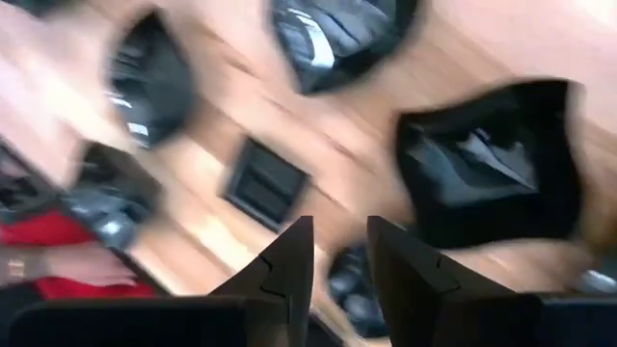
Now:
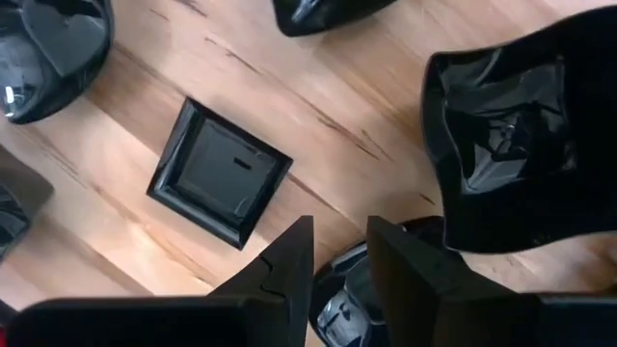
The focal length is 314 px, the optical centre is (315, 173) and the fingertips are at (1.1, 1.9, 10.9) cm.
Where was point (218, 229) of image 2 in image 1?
[265, 221]
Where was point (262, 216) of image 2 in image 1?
[293, 213]
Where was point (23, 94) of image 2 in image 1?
[149, 132]
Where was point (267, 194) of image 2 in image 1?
[294, 198]
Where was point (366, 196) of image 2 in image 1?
[369, 201]
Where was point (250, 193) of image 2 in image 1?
[284, 197]
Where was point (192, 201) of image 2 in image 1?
[248, 202]
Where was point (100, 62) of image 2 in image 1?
[190, 109]
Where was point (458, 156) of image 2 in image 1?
[430, 182]
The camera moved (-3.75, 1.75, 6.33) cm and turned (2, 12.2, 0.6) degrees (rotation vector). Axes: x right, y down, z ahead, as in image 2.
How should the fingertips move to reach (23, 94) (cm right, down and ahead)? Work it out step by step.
Same point in image 1: (149, 132)
Lens distortion: small
With the camera's turn undone = (149, 132) rotated by (-2, -12.2, -0.6) degrees = (51, 140)
Parallax in y = 140 − 94 = 46 px
Pixels from centre = 140 − 173 = -33 px
Depth = (focal length × move down − pixels from centre × move ahead) / parallax = (314 × 1.75 − (-33) × 6.33) / 46 = (549.5 − (-208.89)) / 46 = 758.39 / 46 = 16.5 cm
Right of the camera ≈ -15.5 cm
Down from the camera ≈ -4.2 cm
Offset = (right, down, depth) − fingertips = (-15.5, -4.2, 16.5) − (1.1, 1.9, 10.9) = (-16.6, -6.1, 5.6) cm
Would closing now pinch that exact spot? no
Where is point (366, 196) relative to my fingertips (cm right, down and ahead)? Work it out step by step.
Same point in image 1: (369, 201)
Lens distortion: small
With the camera's turn undone = (369, 201) rotated by (-2, -12.2, -0.6) degrees = (302, 211)
Parallax in x = 302 − 366 = -64 px
Pixels from centre = 302 − 315 = -13 px
Depth = (focal length × move right − pixels from centre × move ahead) / parallax = (314 × (-3.75) − (-13) × 6.33) / (-64) = (-1177.5 − (-82.29)) / (-64) = -1095.21 / (-64) = 17.1 cm
Right of the camera = (x − centre x) × depth / focal length = (366 − 315) × 17.1 / 314 = 2.8 cm
Down from the camera = (y − centre y) × depth / focal length = (196 − 173) × 17.1 / 314 = 1.3 cm
Offset = (right, down, depth) − fingertips = (2.8, 1.3, 17.1) − (1.1, 1.9, 10.9) = (1.7, -0.6, 6.2) cm
Would closing now pinch that exact spot? no
